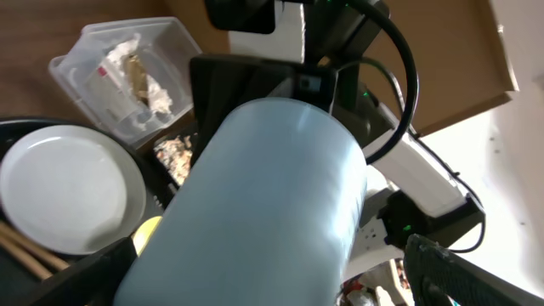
Does the gap between the lens and the point at (70,126) exceed 20 cm?
1) No 2) Yes
-> 2
What distance is the point at (131,158) from the camera at?
1) 47.3 cm 2) 103.2 cm
-> 1
How far off is the point at (403,14) from whoever took this picture?
1) 114.7 cm 2) 182.4 cm 3) 72.2 cm
-> 3
